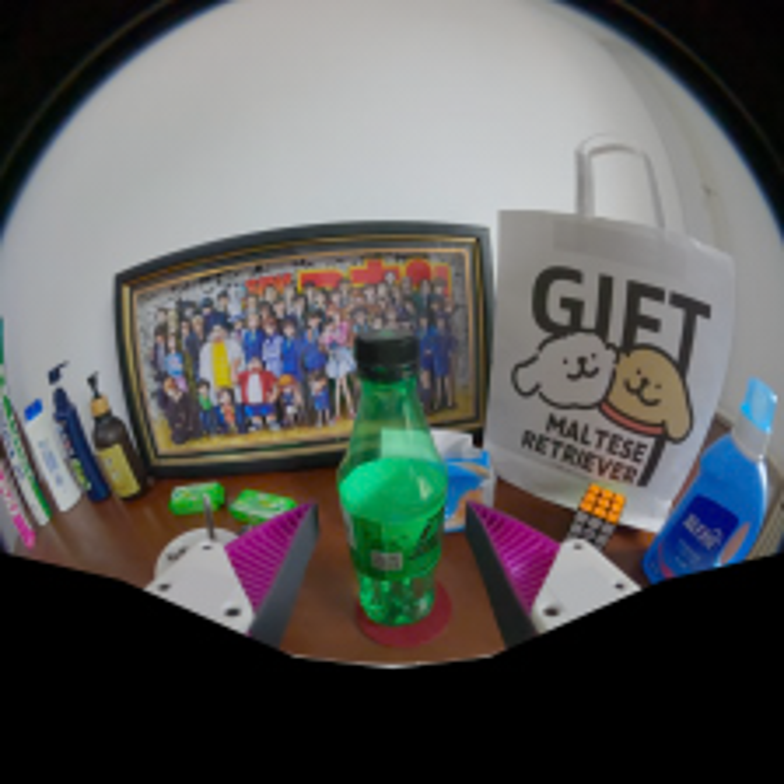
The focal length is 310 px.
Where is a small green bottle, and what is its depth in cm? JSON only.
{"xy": [393, 474], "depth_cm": 14.5}
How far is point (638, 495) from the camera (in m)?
0.257
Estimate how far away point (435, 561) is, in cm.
18.2
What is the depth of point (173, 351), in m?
0.375
